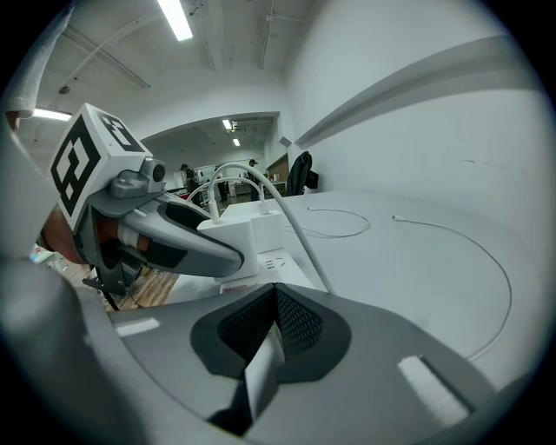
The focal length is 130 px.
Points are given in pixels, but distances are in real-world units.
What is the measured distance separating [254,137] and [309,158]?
407.8 centimetres

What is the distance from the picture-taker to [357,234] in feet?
0.873

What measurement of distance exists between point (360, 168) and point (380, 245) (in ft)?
3.639

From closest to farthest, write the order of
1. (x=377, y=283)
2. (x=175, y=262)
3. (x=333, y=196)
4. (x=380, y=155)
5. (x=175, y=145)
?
(x=175, y=262) → (x=377, y=283) → (x=333, y=196) → (x=380, y=155) → (x=175, y=145)

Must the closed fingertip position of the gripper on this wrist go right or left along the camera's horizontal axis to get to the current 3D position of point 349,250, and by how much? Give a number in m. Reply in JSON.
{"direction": "right", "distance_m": 0.136}

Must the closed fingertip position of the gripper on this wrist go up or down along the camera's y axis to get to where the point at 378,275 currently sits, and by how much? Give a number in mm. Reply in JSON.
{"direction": "down", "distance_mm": 24}

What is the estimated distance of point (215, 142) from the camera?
4321 millimetres

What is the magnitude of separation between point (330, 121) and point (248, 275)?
169.7 centimetres

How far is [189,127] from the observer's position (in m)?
1.992

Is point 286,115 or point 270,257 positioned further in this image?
point 286,115

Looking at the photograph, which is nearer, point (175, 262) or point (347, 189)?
point (175, 262)

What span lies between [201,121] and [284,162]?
2510 millimetres

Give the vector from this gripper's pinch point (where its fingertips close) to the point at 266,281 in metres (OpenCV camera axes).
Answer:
(-0.005, 0.009, 0.017)

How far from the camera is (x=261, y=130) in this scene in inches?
171.23

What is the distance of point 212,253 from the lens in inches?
3.75

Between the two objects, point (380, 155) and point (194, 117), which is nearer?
point (380, 155)

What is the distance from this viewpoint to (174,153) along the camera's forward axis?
3949 mm

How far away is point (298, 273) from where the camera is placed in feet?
0.411

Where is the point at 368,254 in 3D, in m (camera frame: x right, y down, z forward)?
(0.156, 0.059, 0.195)

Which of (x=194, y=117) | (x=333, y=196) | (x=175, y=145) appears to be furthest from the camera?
(x=175, y=145)

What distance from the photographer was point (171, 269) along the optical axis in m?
0.080

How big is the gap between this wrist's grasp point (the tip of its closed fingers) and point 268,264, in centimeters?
4.2

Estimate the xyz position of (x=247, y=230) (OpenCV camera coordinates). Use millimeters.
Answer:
(-28, 10, 117)

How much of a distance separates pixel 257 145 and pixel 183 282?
5.446m

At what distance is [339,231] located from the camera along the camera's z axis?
0.290 meters

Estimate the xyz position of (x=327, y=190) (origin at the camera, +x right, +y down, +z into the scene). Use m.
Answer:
(0.661, -0.395, 1.677)

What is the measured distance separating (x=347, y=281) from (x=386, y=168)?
1.036 meters
